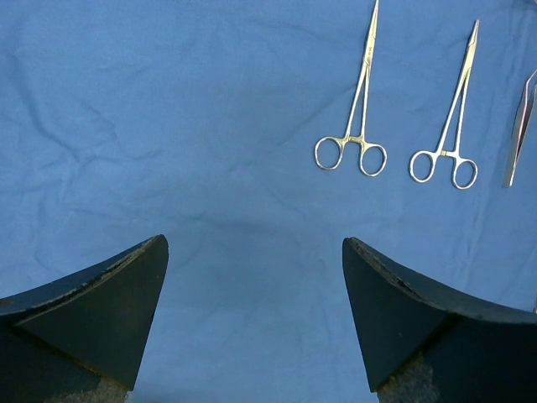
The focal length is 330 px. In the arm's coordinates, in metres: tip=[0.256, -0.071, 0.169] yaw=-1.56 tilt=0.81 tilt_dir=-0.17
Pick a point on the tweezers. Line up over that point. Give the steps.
Tweezers: pixel (518, 138)
Spot straight below the gripper: (233, 209)
Error right in the image ≈ 0.292 m
Error up in the image ≈ 0.070 m
Image right, in the arm's axes = (cos(yaw), sin(yaw)) = (cos(-1.56), sin(-1.56)) = (0.011, -1.000)
Image up, in the arm's axes = (-sin(yaw), cos(yaw)) = (1.000, 0.011)
Move = error right · image right + error up · image up = 0.292 · (0.011, -1.000) + 0.070 · (1.000, 0.011) = (0.073, -0.291) m
New position = tip + move = (0.256, -0.071) + (0.073, -0.291) = (0.329, -0.362) m
Distance to move = √(0.073² + (-0.291)²) = 0.300 m
Lined up to begin with (within 0.02 m)? 0.300 ≥ 0.02, so no
